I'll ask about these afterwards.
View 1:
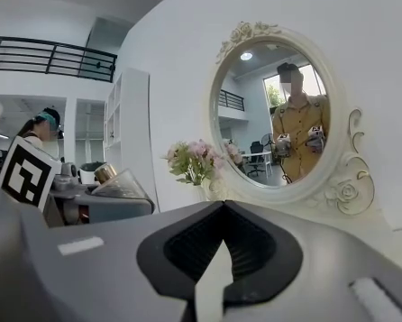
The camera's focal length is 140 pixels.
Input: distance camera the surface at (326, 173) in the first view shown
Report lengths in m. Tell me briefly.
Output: Depth: 0.289 meters.
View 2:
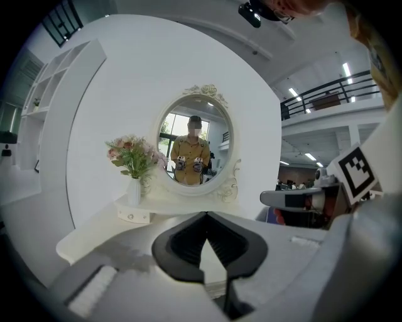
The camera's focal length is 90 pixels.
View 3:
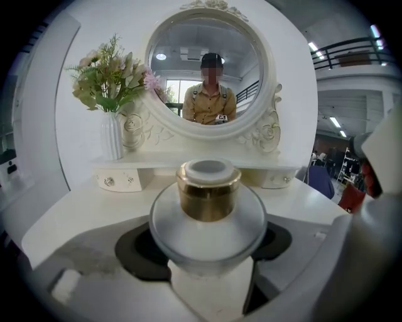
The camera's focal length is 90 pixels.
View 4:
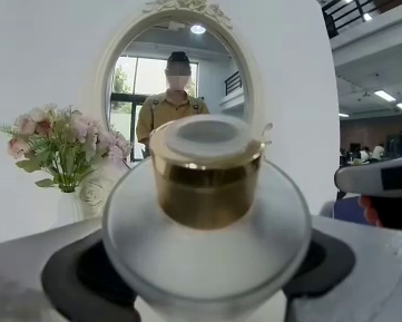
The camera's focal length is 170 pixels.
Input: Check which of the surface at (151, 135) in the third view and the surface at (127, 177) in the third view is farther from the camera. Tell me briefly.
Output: The surface at (151, 135) in the third view is farther.
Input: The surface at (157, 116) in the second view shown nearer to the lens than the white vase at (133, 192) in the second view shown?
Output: No
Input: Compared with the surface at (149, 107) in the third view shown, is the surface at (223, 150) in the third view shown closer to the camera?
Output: No
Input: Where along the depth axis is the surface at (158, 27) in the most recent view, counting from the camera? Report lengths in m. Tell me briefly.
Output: 0.410 meters, roughly.
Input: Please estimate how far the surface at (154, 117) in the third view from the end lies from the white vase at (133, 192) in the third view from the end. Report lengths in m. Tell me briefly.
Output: Somewhere around 0.391 meters.
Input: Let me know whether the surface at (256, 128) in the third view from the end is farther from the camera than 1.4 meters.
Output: No
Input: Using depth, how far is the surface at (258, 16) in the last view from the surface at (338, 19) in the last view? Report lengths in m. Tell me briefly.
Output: Straight line: 3.169 meters.
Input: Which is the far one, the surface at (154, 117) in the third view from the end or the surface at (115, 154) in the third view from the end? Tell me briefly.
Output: I'd go with the surface at (154, 117) in the third view from the end.
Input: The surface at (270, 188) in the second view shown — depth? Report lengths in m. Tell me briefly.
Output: Depth: 0.790 meters.
